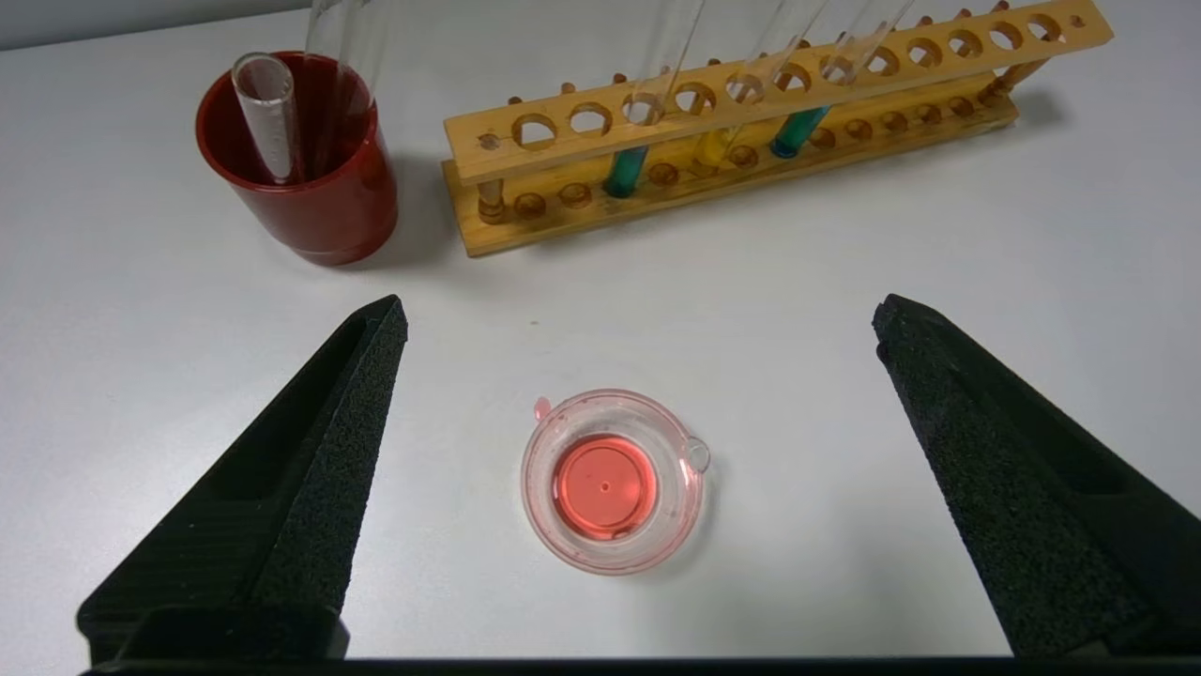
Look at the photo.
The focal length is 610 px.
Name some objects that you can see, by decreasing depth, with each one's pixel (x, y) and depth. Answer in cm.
1. clear cup with red liquid: [613, 481]; 33.1 cm
2. glass test tube: [858, 45]; 31.3 cm
3. glass test tube: [756, 62]; 31.0 cm
4. dark red cup: [342, 215]; 30.8 cm
5. wooden test tube rack: [519, 174]; 30.1 cm
6. glass test tube: [353, 34]; 25.6 cm
7. glass test tube: [675, 24]; 25.6 cm
8. glass test tube: [265, 86]; 20.5 cm

